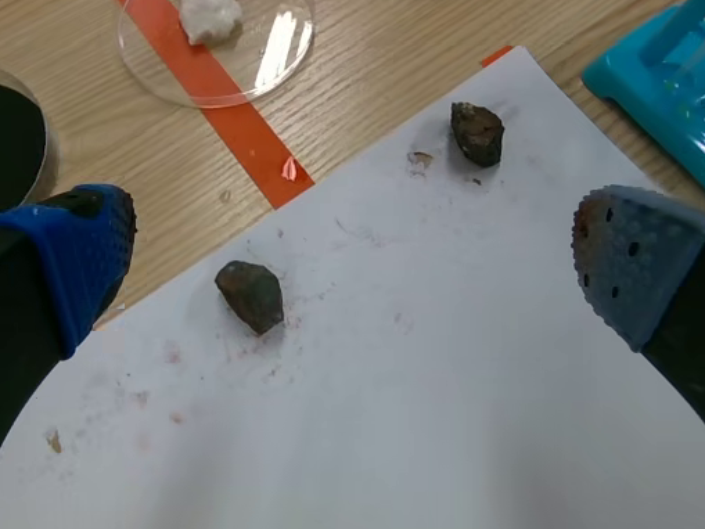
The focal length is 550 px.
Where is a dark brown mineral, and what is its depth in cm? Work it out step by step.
Location: (251, 288)
Edge pixels: (226, 265), (281, 321)
Size in the image = √((281 − 226)² + (321 − 265)²) = 78 px
Actual size ≈ 2.9 cm
Depth = focal length × actual size ÷ size in the image = 550 × 2.9 ÷ 78 = 20.4 cm
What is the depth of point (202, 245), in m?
0.215
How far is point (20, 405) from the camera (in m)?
0.083
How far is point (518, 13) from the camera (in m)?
0.257
